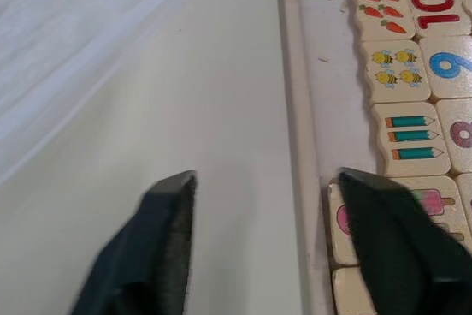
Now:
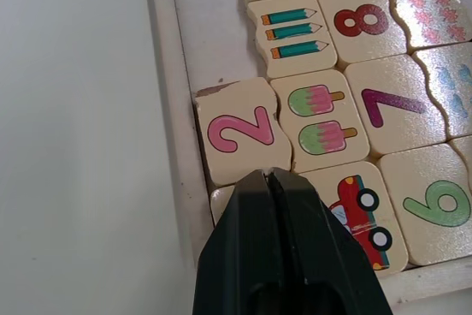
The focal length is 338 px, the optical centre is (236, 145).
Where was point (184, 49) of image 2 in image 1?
[315, 136]
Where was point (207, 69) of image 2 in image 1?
[334, 158]
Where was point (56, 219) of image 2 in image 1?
[204, 266]
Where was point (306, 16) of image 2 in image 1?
[425, 123]
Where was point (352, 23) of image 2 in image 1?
[467, 135]
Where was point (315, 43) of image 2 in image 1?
[431, 149]
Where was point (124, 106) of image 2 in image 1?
[263, 180]
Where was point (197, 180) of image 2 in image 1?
[320, 255]
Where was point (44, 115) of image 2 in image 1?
[199, 176]
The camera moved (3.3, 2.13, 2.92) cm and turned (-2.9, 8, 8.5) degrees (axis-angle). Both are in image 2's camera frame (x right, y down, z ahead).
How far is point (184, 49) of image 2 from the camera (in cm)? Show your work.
Same point in image 1: (315, 136)
Lens distortion: small
Corrected for the turn = (315, 136) rotated by (2.9, -8, -8.5) degrees = (263, 111)
Parallax in x = 263 − 184 = 79 px
Pixels from centre = 263 − 236 = 27 px
Depth = (focal length × move right − pixels from centre × move ahead) / parallax = (338 × 3.3 − 27 × 2.92) / 79 = (1115.4 − 78.84) / 79 = 1036.56 / 79 = 13.1 cm
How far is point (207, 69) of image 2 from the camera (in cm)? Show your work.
Same point in image 1: (334, 158)
Lens distortion: small
Corrected for the turn = (334, 158) rotated by (2.9, -8, -8.5) degrees = (284, 130)
Parallax in x = 284 − 207 = 77 px
Pixels from centre = 284 − 236 = 48 px
Depth = (focal length × move right − pixels from centre × move ahead) / parallax = (338 × 3.3 − 48 × 2.92) / 77 = (1115.4 − 140.16) / 77 = 975.24 / 77 = 12.7 cm
